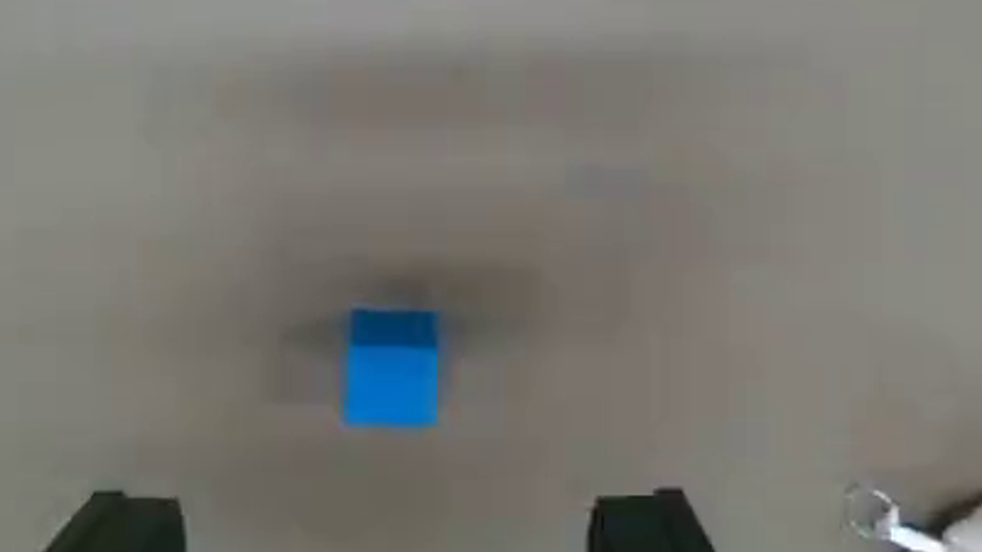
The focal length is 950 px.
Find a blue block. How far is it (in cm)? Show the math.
Pixel: (389, 391)
Endpoints: (391, 312), (391, 425)
Apparent span = 425 - 312 = 113 px
Physical span ≈ 4.6 cm
Distance = focal length × physical span / apparent span = 950 × 4.6 / 113 = 38.7 cm
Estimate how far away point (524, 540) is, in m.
0.441
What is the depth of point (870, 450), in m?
0.436
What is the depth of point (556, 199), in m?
0.390
